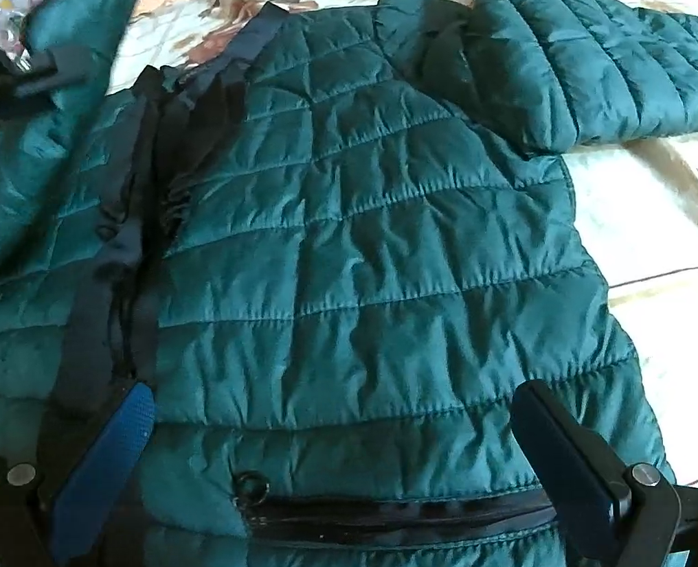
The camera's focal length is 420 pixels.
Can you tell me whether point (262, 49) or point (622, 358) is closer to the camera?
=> point (622, 358)
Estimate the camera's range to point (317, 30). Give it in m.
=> 0.291 m
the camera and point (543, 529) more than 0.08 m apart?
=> yes
